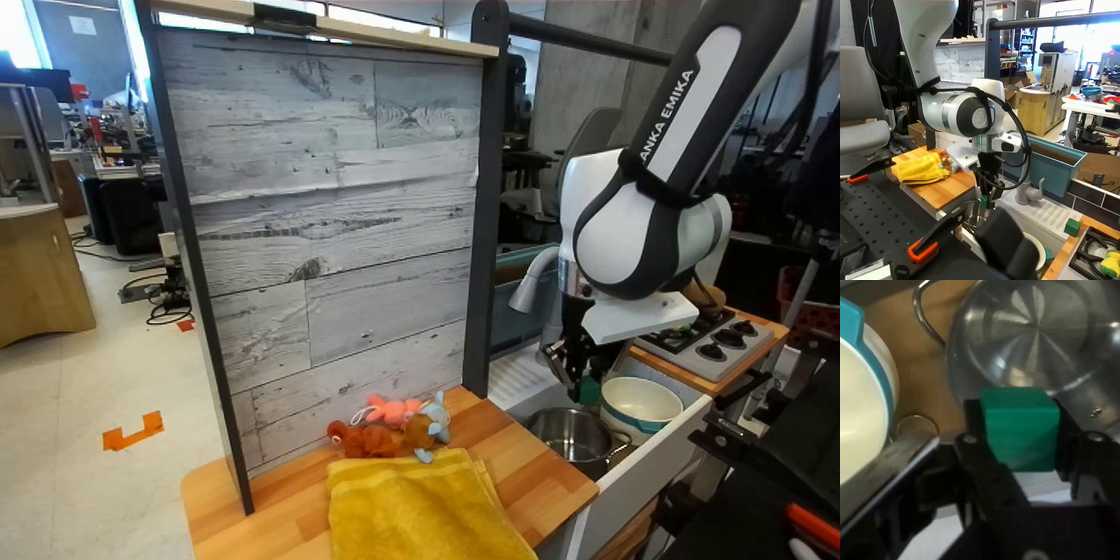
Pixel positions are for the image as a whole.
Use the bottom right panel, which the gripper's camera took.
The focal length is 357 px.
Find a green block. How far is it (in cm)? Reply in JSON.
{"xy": [1023, 434], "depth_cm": 14.3}
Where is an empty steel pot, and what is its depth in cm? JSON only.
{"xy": [1054, 321], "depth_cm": 23.3}
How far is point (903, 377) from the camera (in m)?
0.288
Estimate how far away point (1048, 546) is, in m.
0.071
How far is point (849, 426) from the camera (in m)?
0.289
